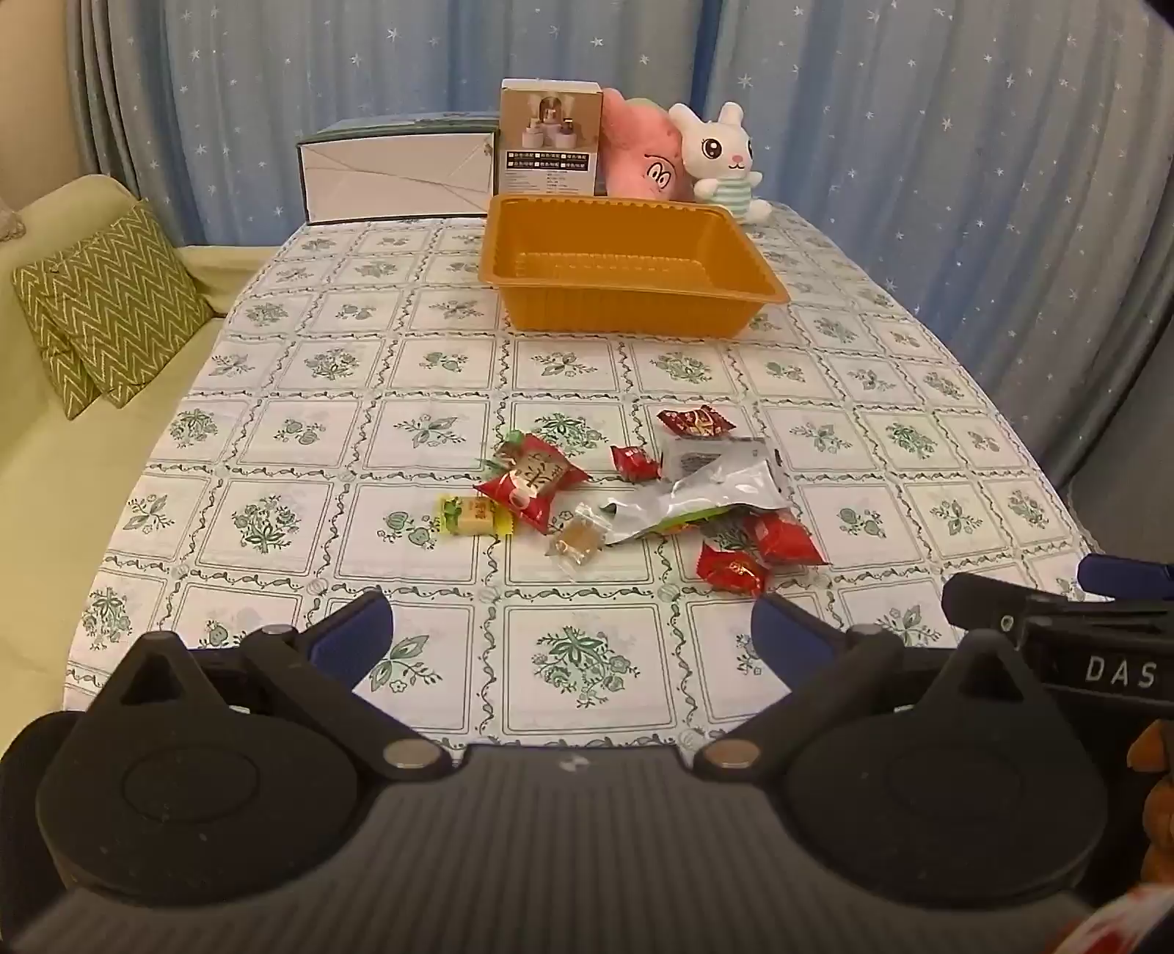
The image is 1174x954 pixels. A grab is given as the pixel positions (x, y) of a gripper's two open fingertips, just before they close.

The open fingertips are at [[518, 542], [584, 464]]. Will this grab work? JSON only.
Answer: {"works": true}

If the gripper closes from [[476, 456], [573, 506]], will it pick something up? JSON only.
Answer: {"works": true}

